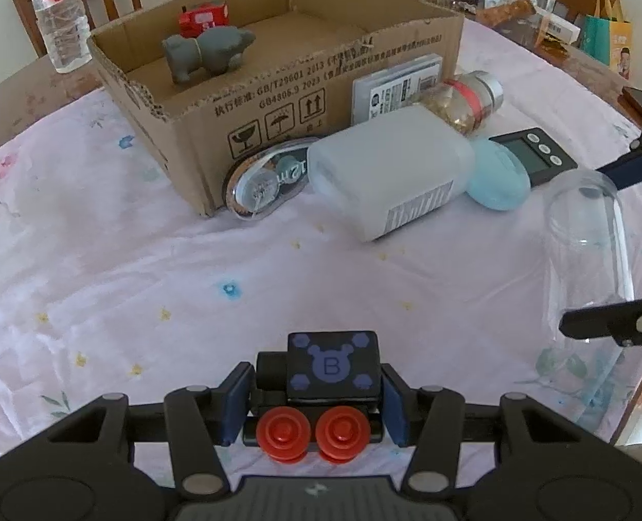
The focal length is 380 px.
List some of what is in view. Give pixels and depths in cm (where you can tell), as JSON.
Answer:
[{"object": "black toy block car", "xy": [333, 372], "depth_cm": 13.2}, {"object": "water bottle", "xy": [58, 13]}, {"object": "cardboard box", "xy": [320, 85], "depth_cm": 20.9}, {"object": "red toy vehicle", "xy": [202, 17], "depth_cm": 30.9}]

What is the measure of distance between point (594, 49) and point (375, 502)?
108.4 cm

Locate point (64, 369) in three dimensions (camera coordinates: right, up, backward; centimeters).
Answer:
(-13.6, -5.6, -16.4)

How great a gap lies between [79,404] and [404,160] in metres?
0.212

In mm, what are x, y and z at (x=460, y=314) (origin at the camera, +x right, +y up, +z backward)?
(72, -27, -189)

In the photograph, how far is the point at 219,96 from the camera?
0.169 metres

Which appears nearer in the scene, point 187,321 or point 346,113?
point 187,321

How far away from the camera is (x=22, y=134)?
0.292 meters

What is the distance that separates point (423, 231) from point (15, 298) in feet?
0.852

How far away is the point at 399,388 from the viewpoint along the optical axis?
0.114 metres

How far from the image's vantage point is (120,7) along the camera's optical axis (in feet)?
2.906

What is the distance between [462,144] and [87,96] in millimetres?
360

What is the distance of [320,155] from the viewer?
0.203m

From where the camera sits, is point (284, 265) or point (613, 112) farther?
point (613, 112)

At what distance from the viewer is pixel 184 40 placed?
0.862 feet

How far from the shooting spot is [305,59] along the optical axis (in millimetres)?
188

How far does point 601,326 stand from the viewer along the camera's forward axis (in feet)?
0.417

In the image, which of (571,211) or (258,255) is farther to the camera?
(258,255)
